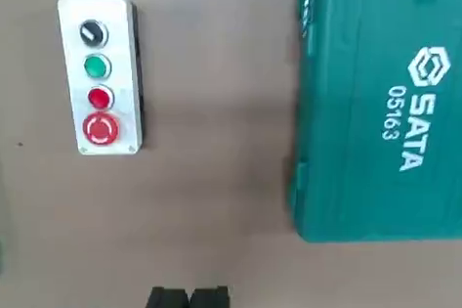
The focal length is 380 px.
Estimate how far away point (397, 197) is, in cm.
46.9
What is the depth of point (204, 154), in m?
0.521
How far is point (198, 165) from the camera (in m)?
0.527
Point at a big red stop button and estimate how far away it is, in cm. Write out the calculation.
Pixel: (101, 129)
Edges: (83, 128), (119, 128)
Span in pixels = 119 − 83 = 36 px
Real span ≈ 3.9 cm
Depth = focal length × real span / span in pixels = 380 × 3.9 / 36 = 41.2 cm
